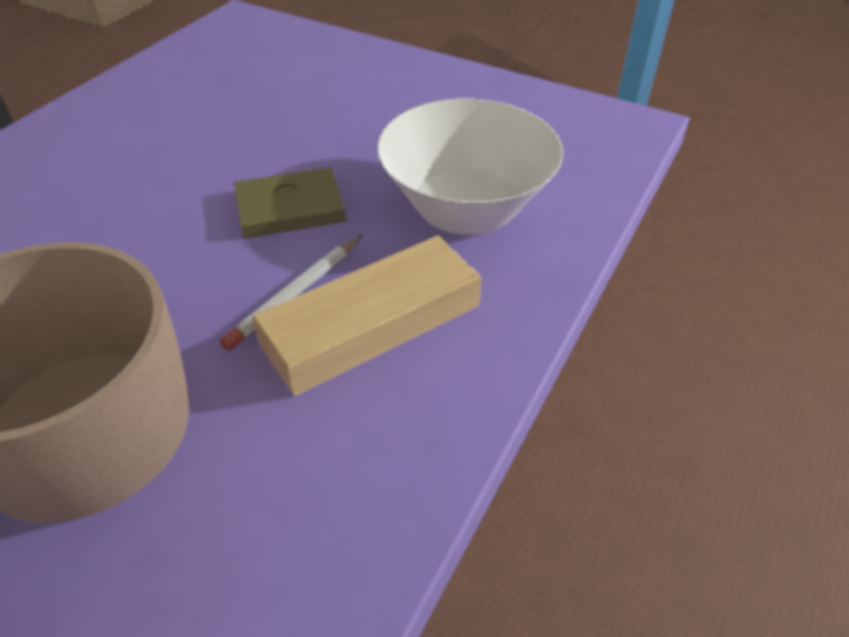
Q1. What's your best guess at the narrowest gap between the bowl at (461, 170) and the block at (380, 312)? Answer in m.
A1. 0.019

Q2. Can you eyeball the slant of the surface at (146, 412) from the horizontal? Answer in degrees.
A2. 87

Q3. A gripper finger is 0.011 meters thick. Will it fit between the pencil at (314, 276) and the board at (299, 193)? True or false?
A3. True

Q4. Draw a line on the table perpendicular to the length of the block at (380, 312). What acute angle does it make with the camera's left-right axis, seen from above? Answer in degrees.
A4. 56

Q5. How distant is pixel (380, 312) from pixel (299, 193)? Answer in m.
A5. 0.150

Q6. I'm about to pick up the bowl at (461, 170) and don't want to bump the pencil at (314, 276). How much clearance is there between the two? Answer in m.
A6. 0.041

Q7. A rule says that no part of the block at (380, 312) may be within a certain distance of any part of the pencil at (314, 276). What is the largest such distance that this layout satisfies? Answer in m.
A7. 0.008

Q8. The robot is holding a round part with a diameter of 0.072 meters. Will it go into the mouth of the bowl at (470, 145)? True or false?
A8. True

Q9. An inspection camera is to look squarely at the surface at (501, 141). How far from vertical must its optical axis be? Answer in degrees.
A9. 61

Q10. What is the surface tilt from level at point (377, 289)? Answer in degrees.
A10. 0

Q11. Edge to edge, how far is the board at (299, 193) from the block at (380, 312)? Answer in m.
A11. 0.074

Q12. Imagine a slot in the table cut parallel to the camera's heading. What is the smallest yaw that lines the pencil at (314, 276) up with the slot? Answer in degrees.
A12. 36

